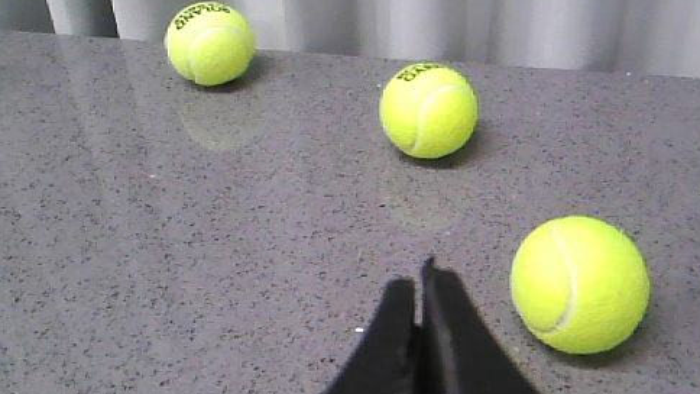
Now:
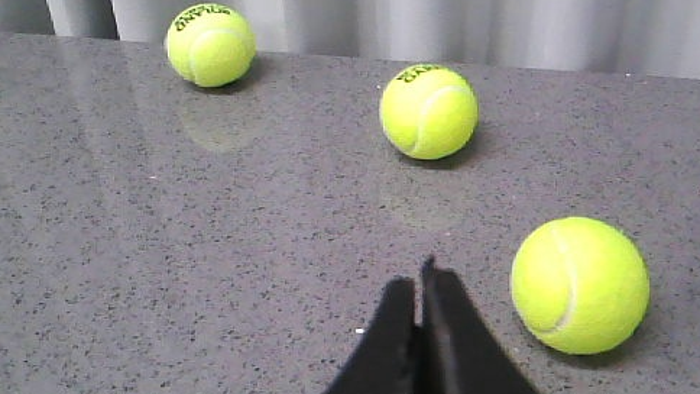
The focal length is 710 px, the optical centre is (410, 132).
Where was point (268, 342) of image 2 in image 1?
[267, 341]
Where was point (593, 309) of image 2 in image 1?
[593, 308]
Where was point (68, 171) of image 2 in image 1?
[67, 170]
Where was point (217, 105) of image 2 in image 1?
[217, 103]
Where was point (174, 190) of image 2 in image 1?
[173, 189]
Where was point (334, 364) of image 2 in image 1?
[334, 363]
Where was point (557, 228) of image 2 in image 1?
[557, 227]
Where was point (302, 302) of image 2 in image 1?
[302, 301]
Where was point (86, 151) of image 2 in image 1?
[85, 149]
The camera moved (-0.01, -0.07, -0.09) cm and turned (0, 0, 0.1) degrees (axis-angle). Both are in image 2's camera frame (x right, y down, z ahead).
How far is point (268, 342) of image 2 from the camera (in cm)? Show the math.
In image 1: (267, 341)
Lens distortion: small
With the camera's turn undone = (267, 341) rotated by (0, 0, -0.1) degrees = (267, 341)
Shift in x = 267 - 268 = -1 px, too small to triangulate
Depth ~ 36.6 cm
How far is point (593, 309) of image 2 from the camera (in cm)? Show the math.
In image 1: (593, 308)
Lens distortion: small
With the camera's turn undone = (593, 308) rotated by (0, 0, -0.1) degrees = (593, 308)
Shift in y = 308 - 309 = -1 px, too small to triangulate
Depth ~ 33.1 cm
